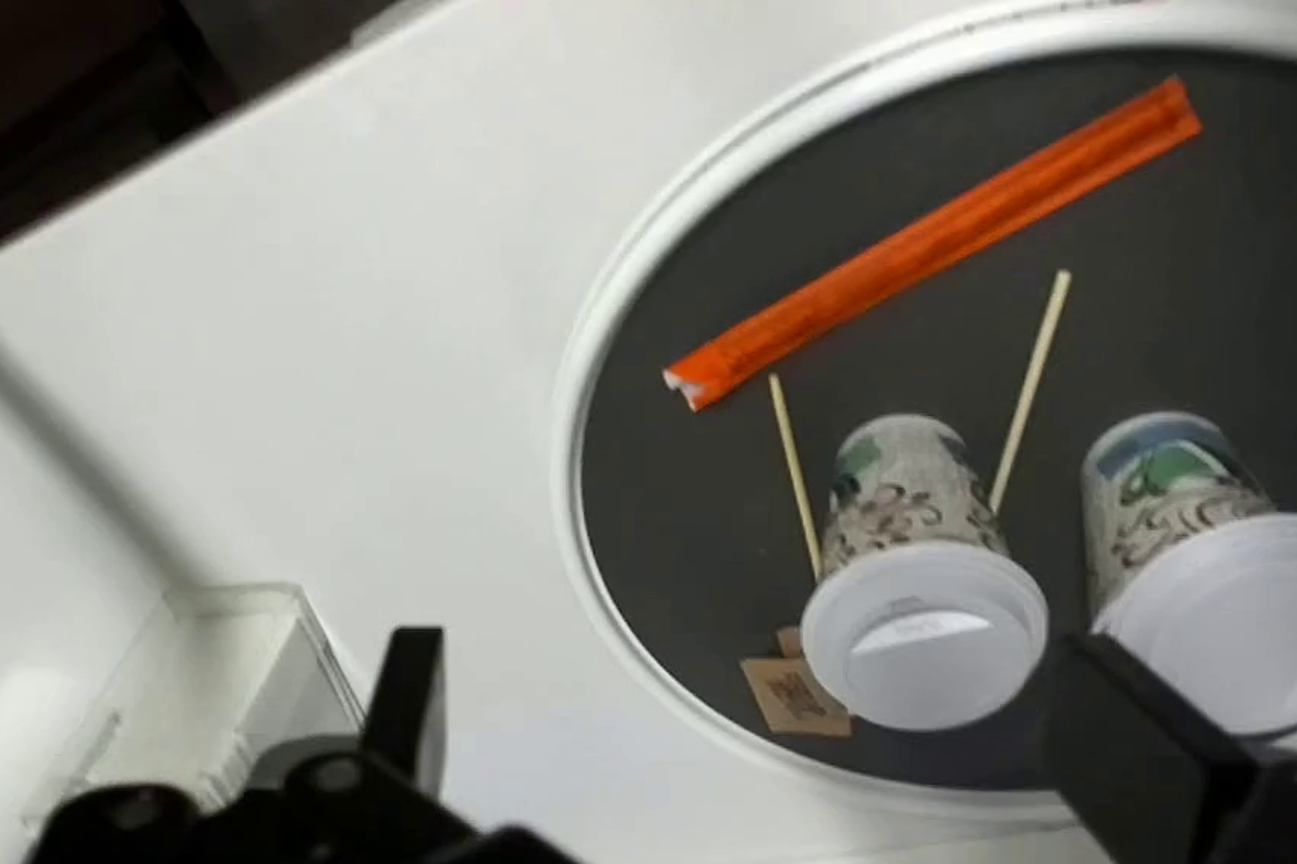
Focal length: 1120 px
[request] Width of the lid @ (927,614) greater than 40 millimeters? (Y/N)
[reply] Y.
